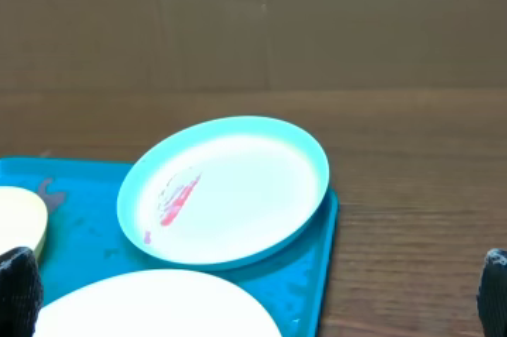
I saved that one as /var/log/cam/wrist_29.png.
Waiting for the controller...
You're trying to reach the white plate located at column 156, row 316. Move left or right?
Left.

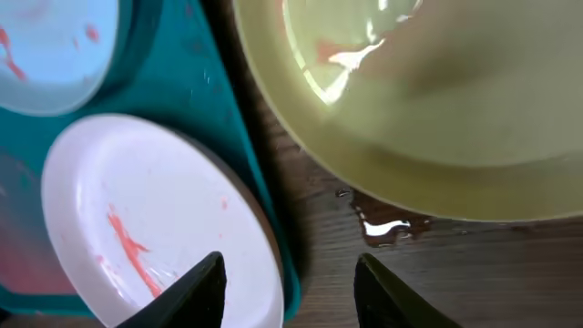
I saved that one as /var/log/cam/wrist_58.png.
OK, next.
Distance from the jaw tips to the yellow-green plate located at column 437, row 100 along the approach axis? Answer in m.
Around 0.055 meters.

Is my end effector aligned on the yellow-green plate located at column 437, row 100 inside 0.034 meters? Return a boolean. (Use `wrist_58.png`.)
False

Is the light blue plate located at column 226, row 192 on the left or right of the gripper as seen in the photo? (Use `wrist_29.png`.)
Left.

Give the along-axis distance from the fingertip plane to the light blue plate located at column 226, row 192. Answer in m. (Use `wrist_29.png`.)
Around 0.275 meters.

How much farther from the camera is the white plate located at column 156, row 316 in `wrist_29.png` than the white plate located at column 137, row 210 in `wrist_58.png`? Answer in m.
0.096 meters.

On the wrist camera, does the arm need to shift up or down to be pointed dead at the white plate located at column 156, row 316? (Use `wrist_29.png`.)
Down.

